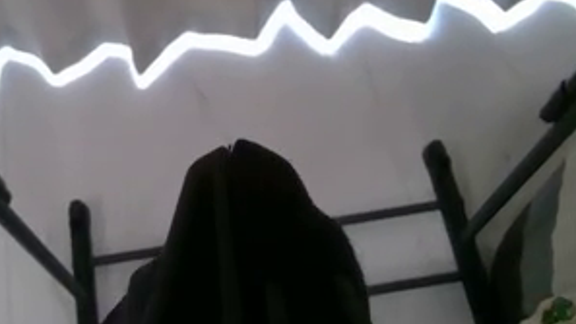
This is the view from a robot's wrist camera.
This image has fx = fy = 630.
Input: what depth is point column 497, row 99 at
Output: About 1.40 m.
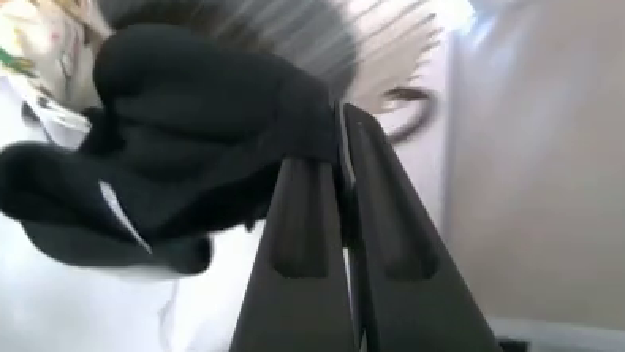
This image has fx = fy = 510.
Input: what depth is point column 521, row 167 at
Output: About 1.15 m.
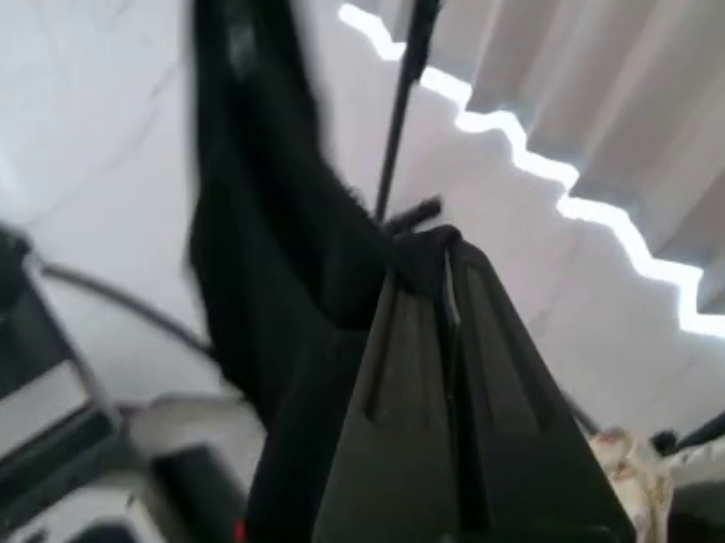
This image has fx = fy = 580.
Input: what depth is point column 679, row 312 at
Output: About 1.29 m.
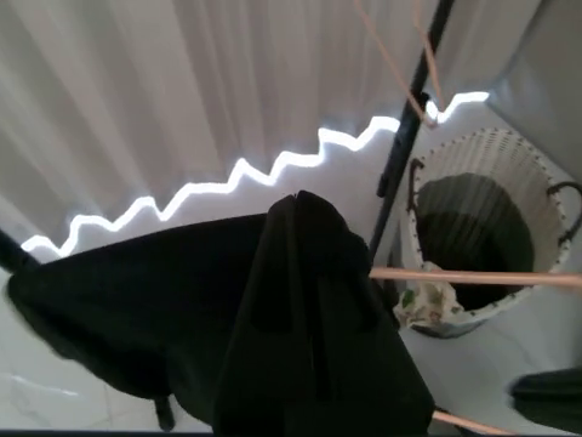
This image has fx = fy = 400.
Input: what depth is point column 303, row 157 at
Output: About 1.50 m.
